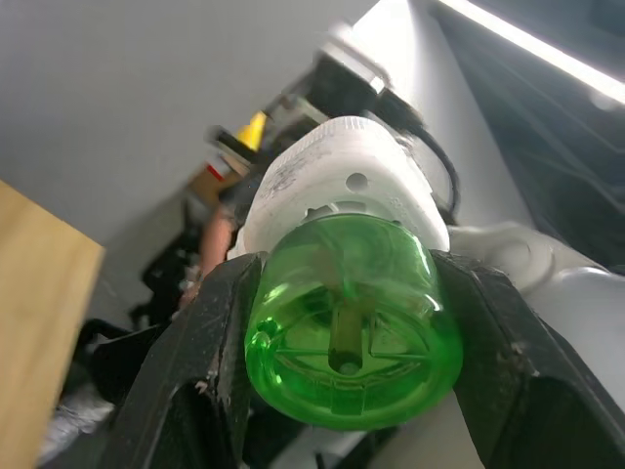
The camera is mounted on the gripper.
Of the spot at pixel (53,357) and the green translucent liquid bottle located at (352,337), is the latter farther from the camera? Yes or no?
No.
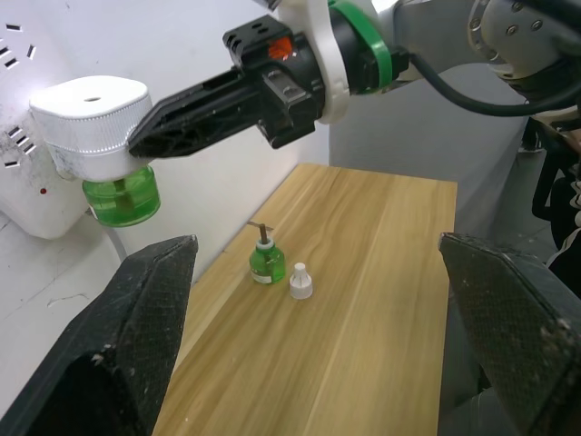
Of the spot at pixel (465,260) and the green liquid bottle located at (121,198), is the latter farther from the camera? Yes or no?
Yes.
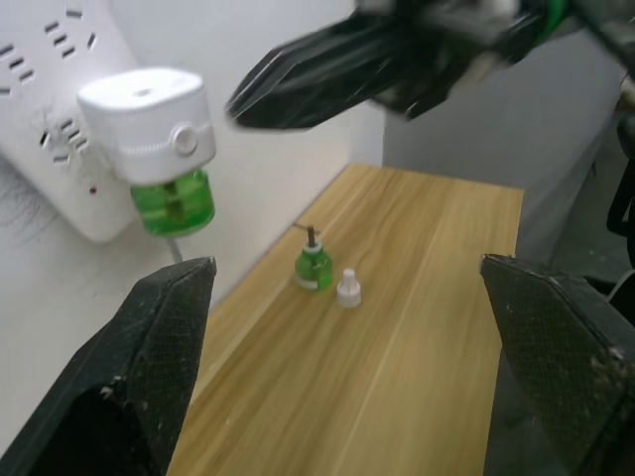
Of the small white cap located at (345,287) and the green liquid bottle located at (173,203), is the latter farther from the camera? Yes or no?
No.
